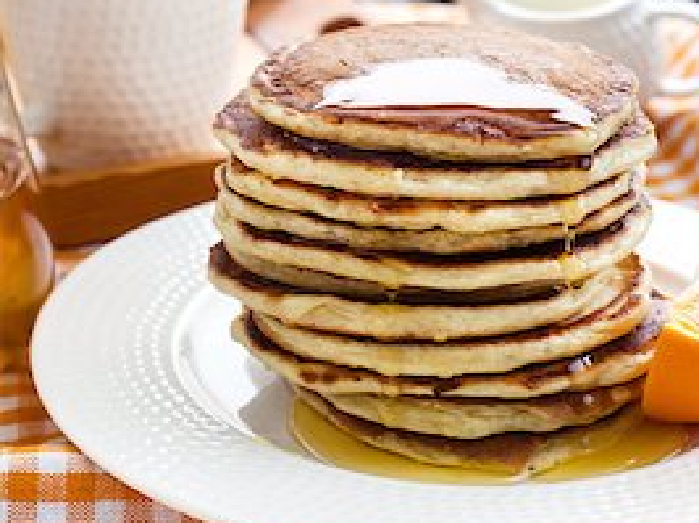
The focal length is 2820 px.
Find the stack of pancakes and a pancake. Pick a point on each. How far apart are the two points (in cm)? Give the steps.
Stack of pancakes: pixel (442, 240), depth ≈ 74.2 cm
Pancake: pixel (419, 169), depth ≈ 73.6 cm
Difference across the image ≈ 2.0 cm
Depth difference = 74.2 - 73.6 = 0.6 cm
Total distance = √(difference across the image² + depth difference²) = √(2.0² + 0.6²) = 2.1 cm
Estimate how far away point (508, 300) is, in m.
0.746
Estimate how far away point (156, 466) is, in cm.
73.7
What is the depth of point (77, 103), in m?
0.938
